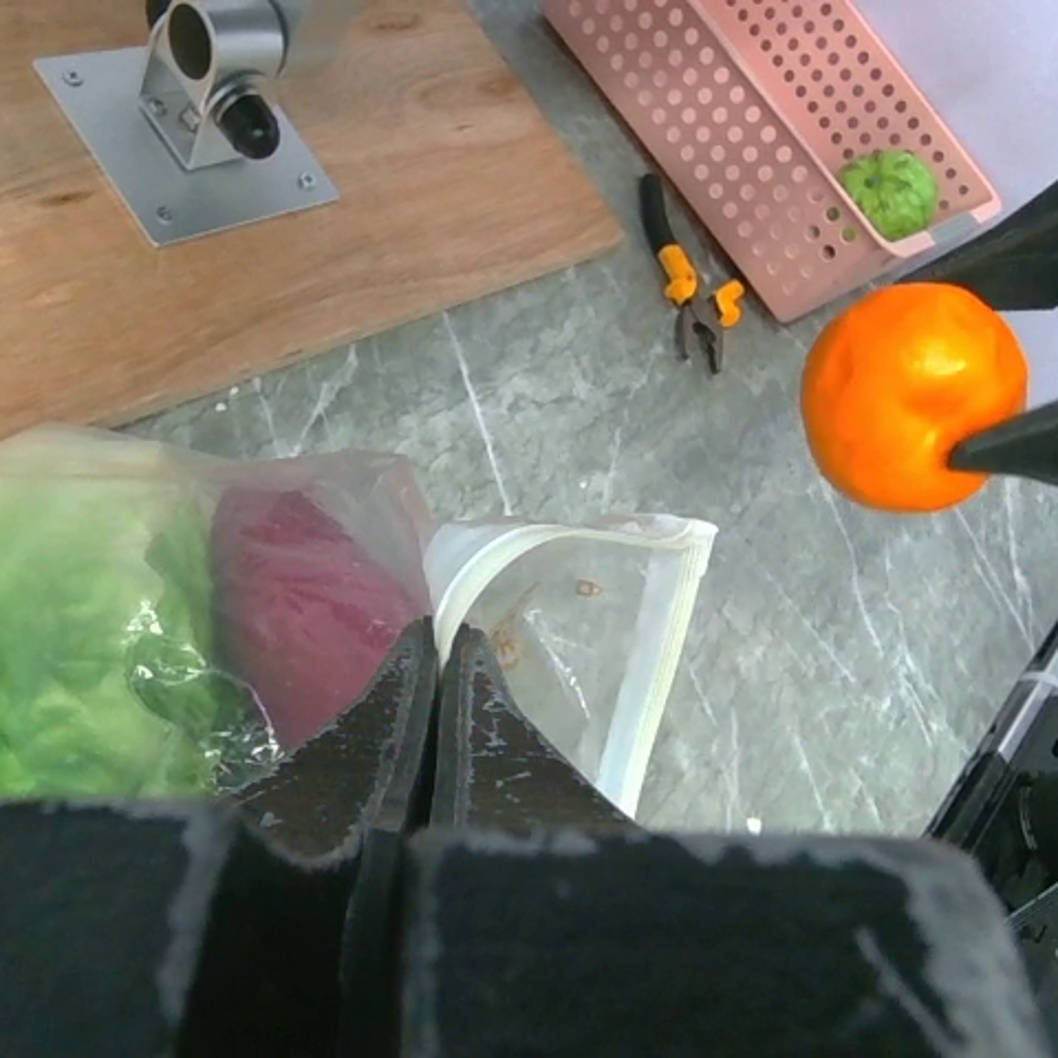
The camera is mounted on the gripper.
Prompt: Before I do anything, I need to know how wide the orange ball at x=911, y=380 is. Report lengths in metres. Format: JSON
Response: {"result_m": 0.060}

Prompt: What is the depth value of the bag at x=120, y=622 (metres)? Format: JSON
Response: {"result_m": 0.239}

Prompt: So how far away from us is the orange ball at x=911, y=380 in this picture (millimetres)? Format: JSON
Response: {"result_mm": 313}

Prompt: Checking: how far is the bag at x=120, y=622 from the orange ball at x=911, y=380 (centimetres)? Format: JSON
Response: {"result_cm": 25.4}

